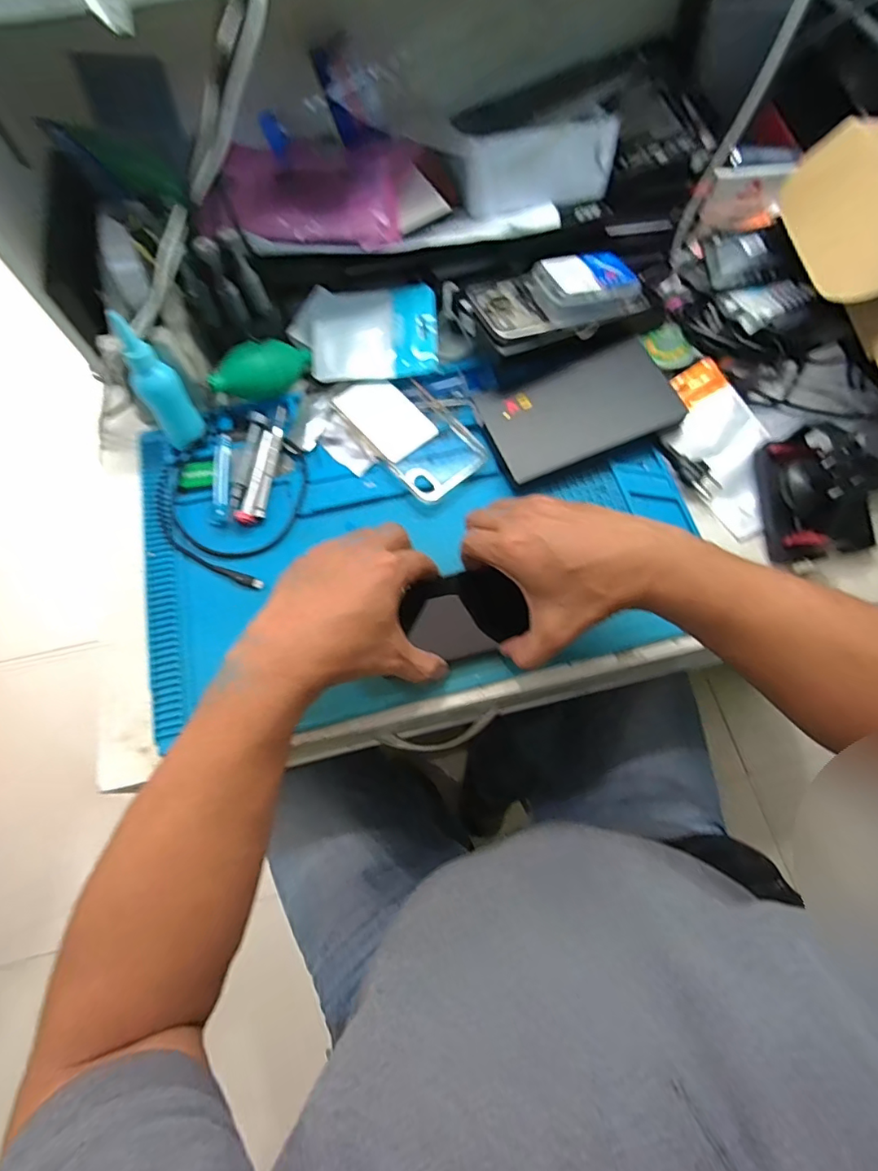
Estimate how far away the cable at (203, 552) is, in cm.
46.7
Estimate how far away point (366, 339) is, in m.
0.49
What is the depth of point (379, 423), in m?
0.48
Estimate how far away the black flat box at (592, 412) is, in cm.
48.1
